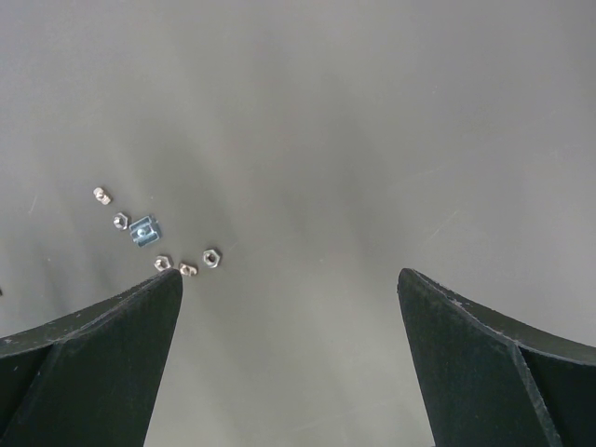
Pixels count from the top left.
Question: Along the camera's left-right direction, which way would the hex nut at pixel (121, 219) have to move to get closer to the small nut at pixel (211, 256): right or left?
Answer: right

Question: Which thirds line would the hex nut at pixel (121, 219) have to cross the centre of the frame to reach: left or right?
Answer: right

